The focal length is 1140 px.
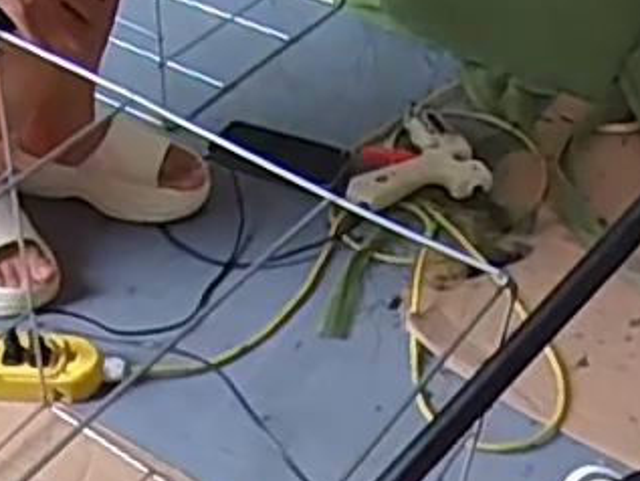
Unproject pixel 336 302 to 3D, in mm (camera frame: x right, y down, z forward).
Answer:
(16, 62, 1138)

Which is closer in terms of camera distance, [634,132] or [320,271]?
[320,271]

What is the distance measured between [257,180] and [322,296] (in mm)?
177

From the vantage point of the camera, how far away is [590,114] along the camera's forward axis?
1.409 m

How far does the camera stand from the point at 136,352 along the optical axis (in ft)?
3.462

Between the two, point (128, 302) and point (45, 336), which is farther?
point (128, 302)

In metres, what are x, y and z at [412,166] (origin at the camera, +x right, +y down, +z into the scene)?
(0.103, -0.082, 1.269)

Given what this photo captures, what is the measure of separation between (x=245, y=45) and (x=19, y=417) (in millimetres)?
651

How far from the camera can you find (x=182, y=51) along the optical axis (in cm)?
144.8

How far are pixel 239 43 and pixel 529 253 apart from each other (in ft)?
1.659

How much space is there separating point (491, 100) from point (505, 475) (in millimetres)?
529

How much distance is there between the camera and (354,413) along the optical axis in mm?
1062

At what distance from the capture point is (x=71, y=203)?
1.228 meters

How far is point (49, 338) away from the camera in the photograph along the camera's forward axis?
1036 millimetres

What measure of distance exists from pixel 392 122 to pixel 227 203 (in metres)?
0.267

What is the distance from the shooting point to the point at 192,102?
141.6cm

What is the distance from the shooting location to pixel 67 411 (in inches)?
40.46

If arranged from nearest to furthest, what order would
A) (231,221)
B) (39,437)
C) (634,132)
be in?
(39,437), (231,221), (634,132)

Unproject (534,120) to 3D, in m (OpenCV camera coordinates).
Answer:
(0.258, -0.145, 1.388)

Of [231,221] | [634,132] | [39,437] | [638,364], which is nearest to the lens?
[39,437]

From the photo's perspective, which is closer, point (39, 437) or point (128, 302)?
point (39, 437)

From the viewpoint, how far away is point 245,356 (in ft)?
3.568

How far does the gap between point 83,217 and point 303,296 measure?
269mm
